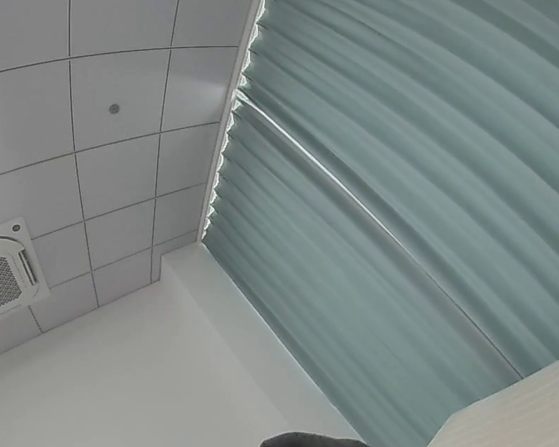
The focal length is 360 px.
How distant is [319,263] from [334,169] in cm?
69.3

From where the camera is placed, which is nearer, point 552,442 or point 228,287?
point 552,442

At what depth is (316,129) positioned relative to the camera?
7.359ft

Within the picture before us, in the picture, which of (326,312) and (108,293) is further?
(108,293)

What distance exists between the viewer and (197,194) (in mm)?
3239

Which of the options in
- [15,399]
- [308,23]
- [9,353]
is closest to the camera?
[308,23]

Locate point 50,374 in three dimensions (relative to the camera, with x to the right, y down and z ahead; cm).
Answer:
(-205.5, 125.2, 269.7)

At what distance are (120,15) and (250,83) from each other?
1020mm

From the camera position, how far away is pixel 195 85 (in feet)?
7.954

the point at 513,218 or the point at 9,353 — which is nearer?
the point at 513,218

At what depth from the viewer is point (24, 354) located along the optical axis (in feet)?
8.998

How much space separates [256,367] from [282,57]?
2.381 m

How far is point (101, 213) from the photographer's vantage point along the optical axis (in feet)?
8.485

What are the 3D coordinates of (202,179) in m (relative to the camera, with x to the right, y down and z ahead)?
(-0.659, -0.388, 3.152)

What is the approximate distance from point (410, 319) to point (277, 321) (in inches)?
54.45

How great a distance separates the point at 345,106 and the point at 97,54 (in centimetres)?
138.5

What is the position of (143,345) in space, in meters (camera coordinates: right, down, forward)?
(-1.288, 1.106, 3.136)

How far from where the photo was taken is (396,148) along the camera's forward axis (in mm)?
1888

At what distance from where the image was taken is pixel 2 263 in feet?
7.065

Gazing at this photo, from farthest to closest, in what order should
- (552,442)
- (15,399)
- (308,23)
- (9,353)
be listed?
(9,353) → (15,399) → (308,23) → (552,442)

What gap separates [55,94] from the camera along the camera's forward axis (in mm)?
1790

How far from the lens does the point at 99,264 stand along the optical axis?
114.75 inches

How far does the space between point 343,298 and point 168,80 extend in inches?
73.10
